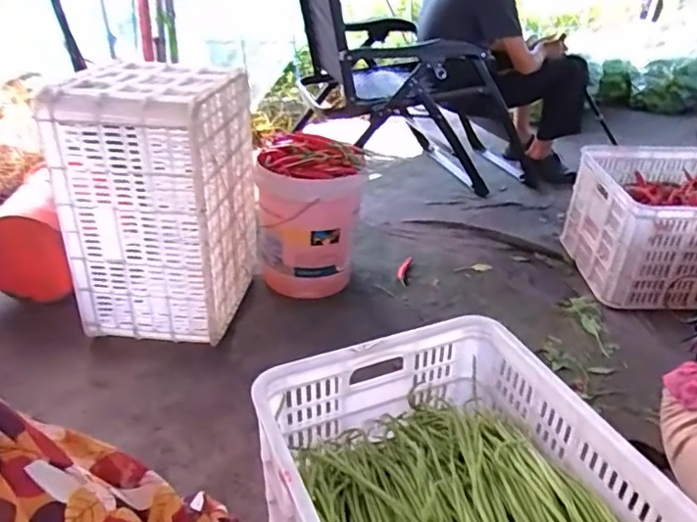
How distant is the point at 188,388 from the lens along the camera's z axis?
1.22m

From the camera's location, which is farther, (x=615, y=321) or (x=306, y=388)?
(x=615, y=321)

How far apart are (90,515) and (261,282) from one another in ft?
4.29

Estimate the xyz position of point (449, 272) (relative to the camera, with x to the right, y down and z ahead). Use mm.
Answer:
(311, 36, 1711)

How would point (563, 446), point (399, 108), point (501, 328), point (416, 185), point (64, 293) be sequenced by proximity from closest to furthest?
point (563, 446)
point (501, 328)
point (64, 293)
point (399, 108)
point (416, 185)

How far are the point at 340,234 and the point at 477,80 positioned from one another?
3.087ft

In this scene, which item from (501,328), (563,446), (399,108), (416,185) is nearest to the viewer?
(563,446)

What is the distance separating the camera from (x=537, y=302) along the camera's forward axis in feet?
5.20

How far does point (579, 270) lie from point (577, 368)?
395 millimetres

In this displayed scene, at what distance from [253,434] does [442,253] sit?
904 millimetres

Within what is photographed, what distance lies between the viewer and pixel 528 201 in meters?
2.19

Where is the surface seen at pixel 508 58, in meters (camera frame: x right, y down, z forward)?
(0.616, -0.783, 2.139)

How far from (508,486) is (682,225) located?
99.2 cm

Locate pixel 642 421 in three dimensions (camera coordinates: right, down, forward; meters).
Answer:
(0.661, 0.362, 1.257)

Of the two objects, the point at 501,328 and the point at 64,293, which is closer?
the point at 501,328

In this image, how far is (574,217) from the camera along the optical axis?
174.0 centimetres

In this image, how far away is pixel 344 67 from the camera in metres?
2.21

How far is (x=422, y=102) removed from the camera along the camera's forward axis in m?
1.94

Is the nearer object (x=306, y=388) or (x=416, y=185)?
(x=306, y=388)

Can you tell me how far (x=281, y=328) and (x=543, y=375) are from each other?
78.3cm

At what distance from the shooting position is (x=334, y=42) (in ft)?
6.87

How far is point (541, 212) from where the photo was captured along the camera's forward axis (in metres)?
2.07

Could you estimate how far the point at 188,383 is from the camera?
4.019 ft
